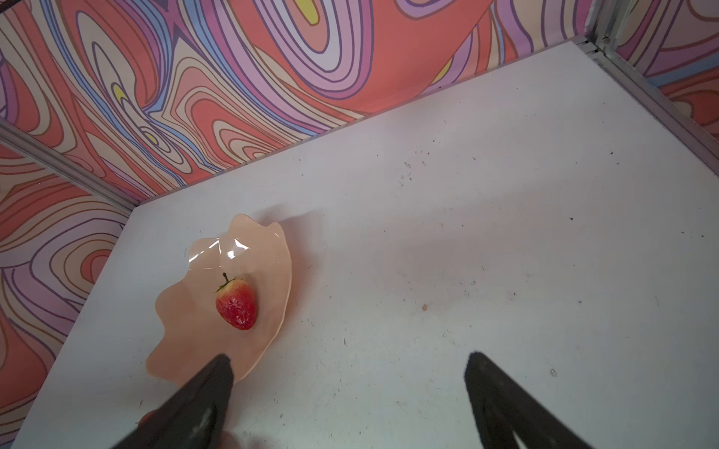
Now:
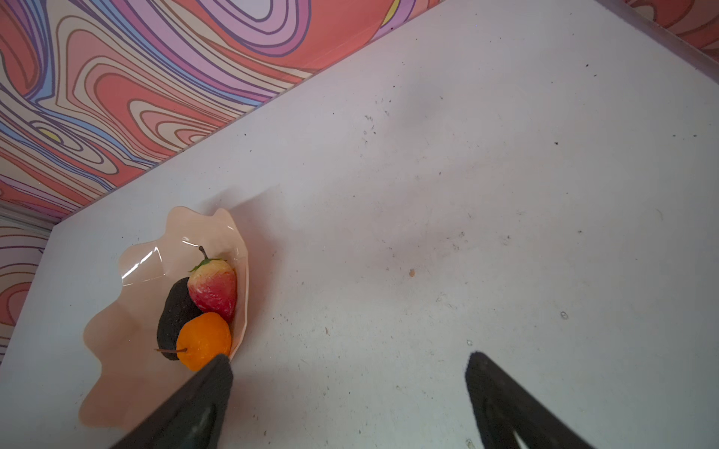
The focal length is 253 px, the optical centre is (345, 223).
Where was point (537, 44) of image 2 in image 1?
[569, 125]
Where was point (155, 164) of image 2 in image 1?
[222, 171]
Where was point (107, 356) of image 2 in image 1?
[169, 324]
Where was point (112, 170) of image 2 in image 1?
[188, 170]
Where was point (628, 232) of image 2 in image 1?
[624, 311]
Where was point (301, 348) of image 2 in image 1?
[321, 352]
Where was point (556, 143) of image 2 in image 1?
[571, 218]
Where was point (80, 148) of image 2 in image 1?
[169, 151]
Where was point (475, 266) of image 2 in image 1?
[480, 313]
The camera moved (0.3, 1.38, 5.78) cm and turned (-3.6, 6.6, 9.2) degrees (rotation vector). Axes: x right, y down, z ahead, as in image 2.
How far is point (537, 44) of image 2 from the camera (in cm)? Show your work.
Match in image 1: (569, 125)
Lens distortion: small, but non-square pixels can throw off triangulation
Depth by eye: about 31.5 cm
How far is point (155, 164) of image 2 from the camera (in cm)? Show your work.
Match in image 1: (222, 171)
Lens distortion: small
With the camera's turn undone = (222, 171) rotated by (3.6, -6.6, -9.2) degrees = (173, 175)
Shift in x = 173 - 155 = 18 px
Pixels from centre = 173 - 345 = -172 px
Depth = (focal length * move right - pixels from centre * move ahead) / shift = (253 * 0.3 - (-172) * 5.78) / 18 = (75.9 - (-994.16)) / 18 = 1070.06 / 18 = 59.4 cm
